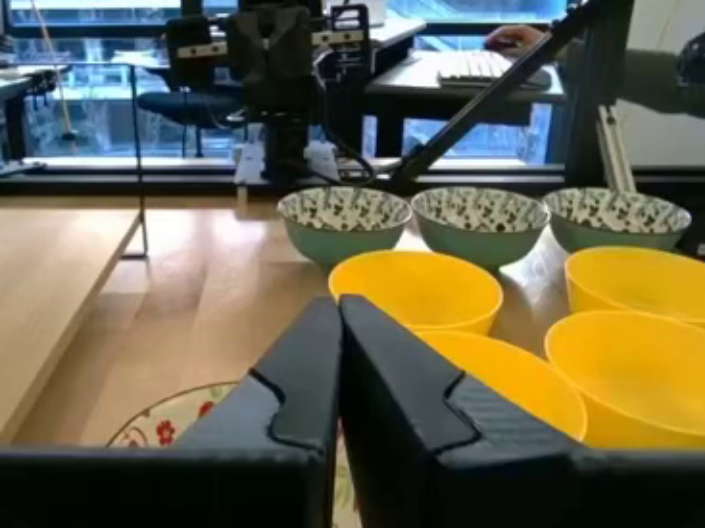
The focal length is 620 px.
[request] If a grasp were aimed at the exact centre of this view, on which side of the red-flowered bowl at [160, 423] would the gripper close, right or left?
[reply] Right.
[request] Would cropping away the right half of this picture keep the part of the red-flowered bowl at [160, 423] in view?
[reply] Yes.
